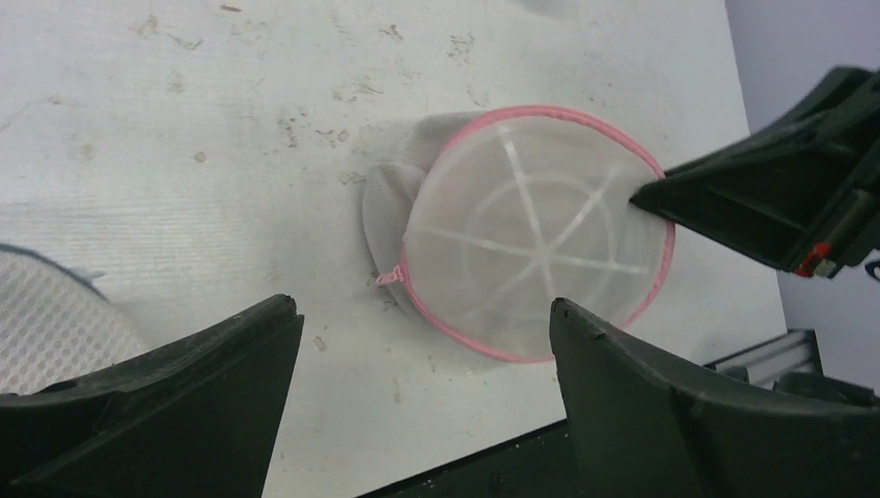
The bag near <533, 233> — depth? I need it in millimeters.
248 mm
L/R offset to the bag near <533, 233> from the tips? I need it in millimeters.
57 mm right
